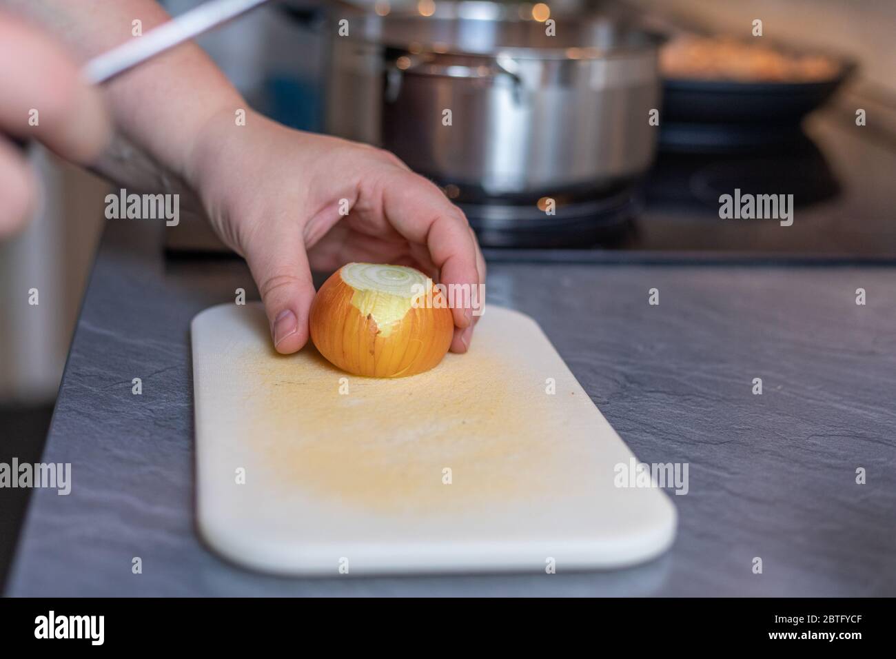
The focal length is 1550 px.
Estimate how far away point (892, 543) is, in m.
0.670
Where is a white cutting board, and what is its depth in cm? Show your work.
Pixel: (403, 458)
Endpoints: (199, 433), (668, 498)
Size in pixels = √((668 − 199)² + (498 − 433)²) = 473 px
Real size ≈ 21.3 cm
Depth = focal length × real size / size in pixels = 1550 × 21.3 / 473 = 69.8 cm
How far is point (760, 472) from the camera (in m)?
0.722
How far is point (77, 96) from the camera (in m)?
0.567
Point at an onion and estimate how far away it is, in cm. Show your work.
Pixel: (380, 320)
Endpoints: (312, 311), (453, 331)
Size in pixels = √((453 − 312)² + (331 − 311)²) = 142 px
Real size ≈ 7.2 cm
Depth = focal length × real size / size in pixels = 1550 × 7.2 / 142 = 78.6 cm
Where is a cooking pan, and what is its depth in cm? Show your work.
Pixel: (747, 100)
Endpoints: (663, 105), (842, 83)
Size in pixels = √((842 − 663)² + (105 − 83)²) = 180 px
Real size ≈ 15.1 cm
Depth = focal length × real size / size in pixels = 1550 × 15.1 / 180 = 130.0 cm
